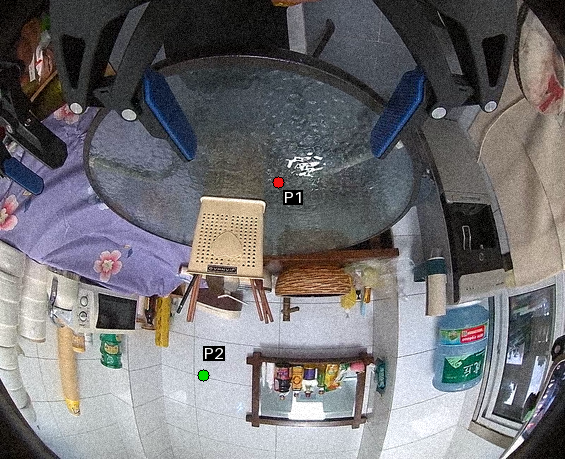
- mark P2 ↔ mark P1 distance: 1478 mm
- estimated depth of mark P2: 1148 mm
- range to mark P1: 373 mm
